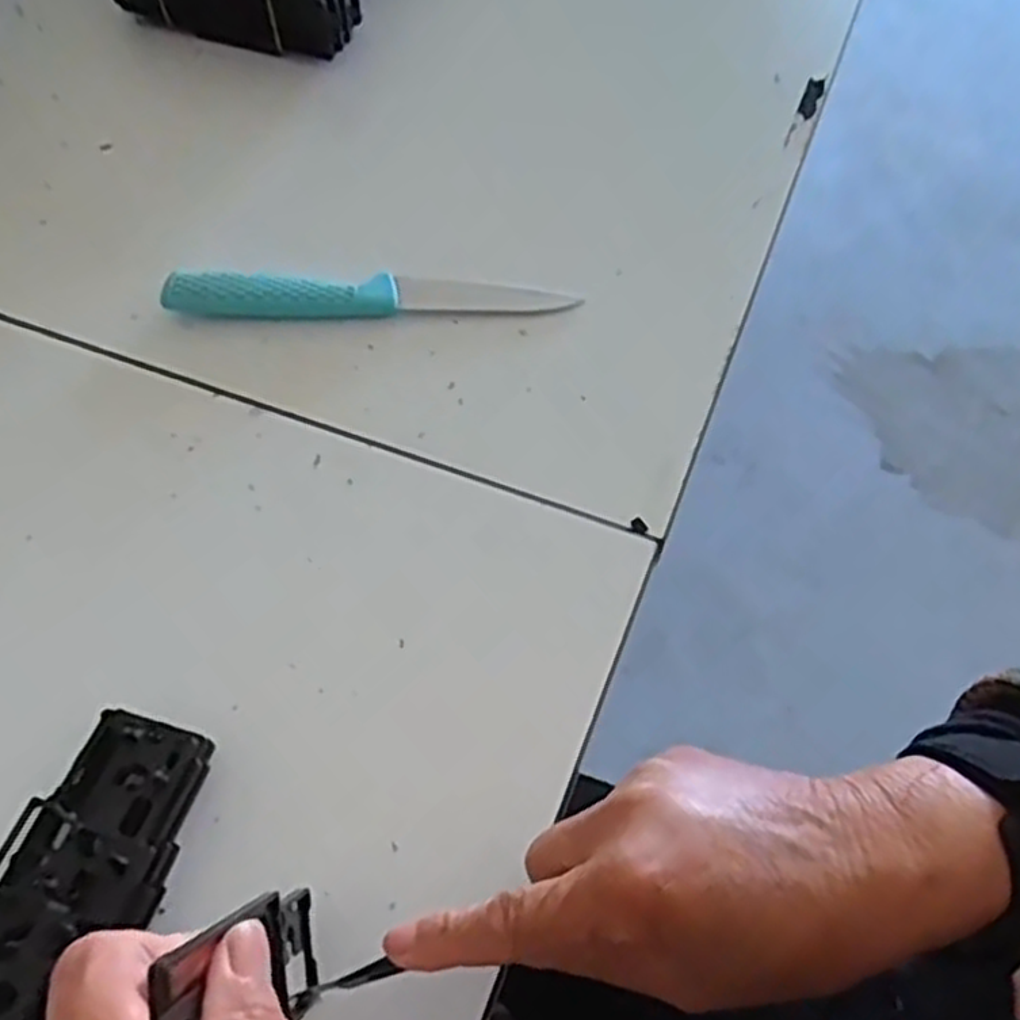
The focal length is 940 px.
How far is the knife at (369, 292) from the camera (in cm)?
42.7
